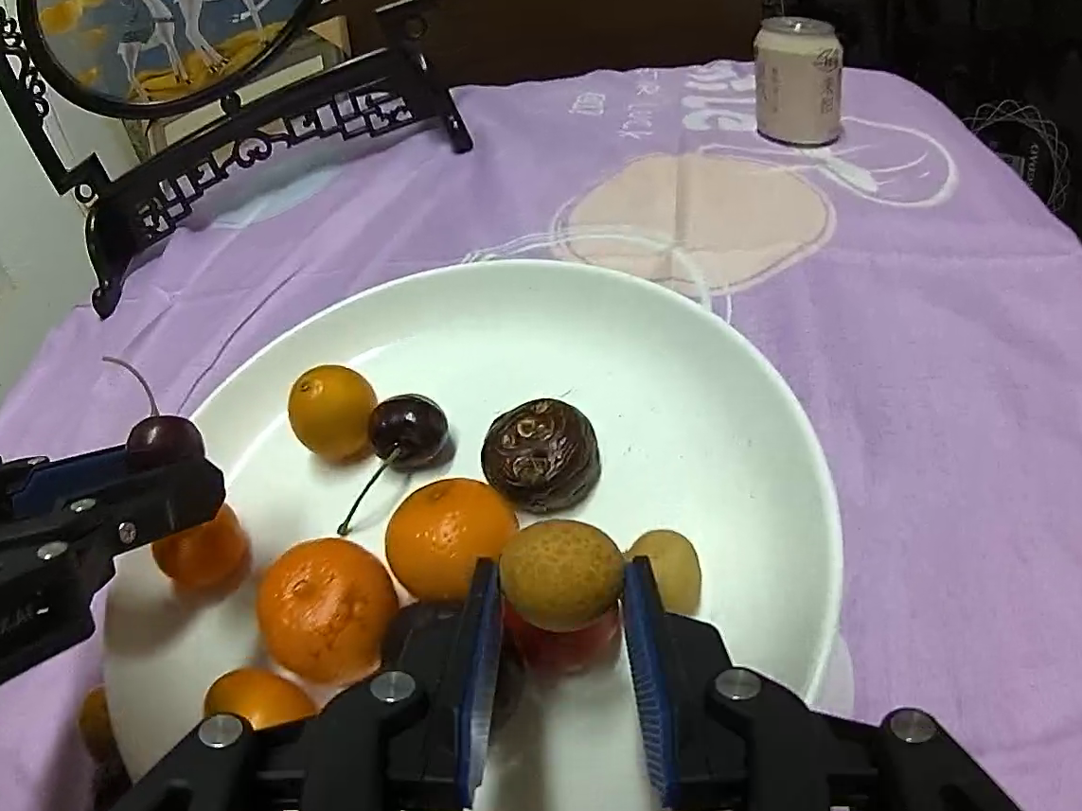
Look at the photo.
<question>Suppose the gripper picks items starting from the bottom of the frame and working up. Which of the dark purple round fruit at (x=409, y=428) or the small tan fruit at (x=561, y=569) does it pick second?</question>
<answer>the dark purple round fruit</answer>
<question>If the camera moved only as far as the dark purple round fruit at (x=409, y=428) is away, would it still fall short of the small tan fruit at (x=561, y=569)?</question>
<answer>no</answer>
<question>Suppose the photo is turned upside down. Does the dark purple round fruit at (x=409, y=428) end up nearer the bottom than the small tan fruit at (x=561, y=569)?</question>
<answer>yes</answer>
